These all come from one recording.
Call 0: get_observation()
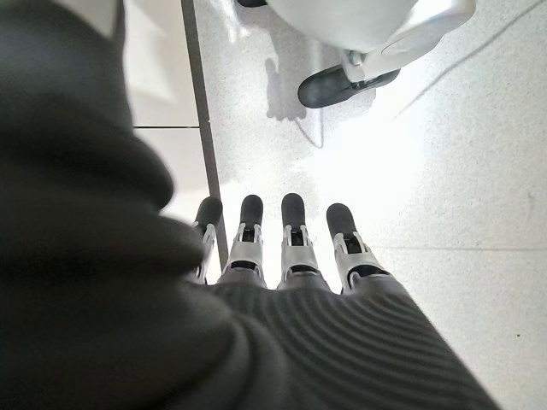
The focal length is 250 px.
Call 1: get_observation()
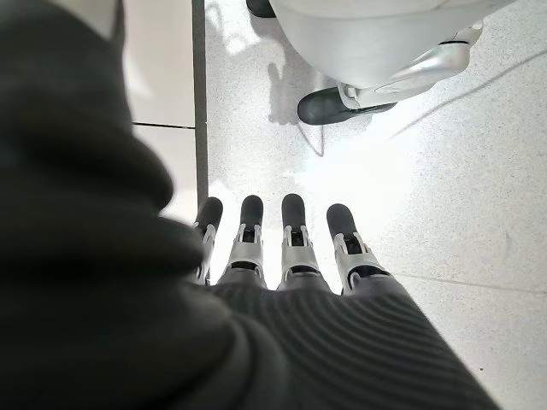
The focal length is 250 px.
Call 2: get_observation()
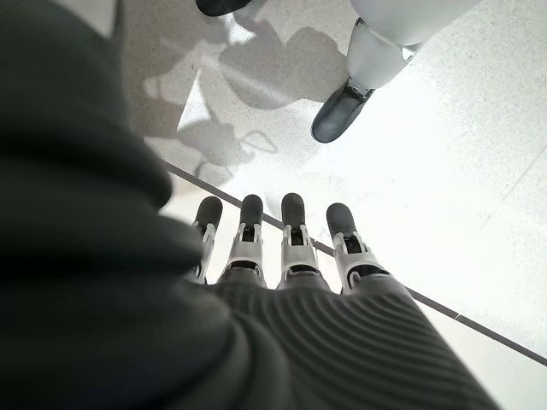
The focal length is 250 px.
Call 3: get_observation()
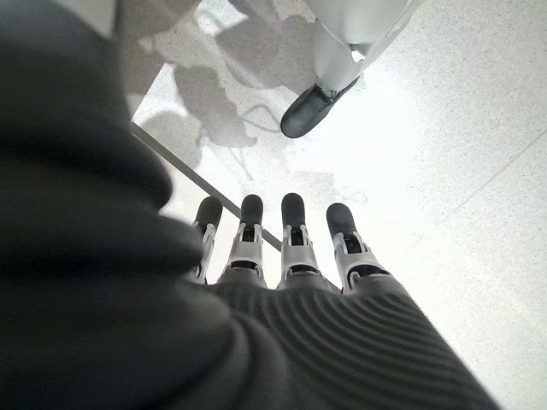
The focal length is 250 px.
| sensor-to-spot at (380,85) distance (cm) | 47.0 |
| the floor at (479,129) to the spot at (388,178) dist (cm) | 17.7 |
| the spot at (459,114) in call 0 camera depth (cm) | 43.4 |
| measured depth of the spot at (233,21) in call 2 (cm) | 48.1 |
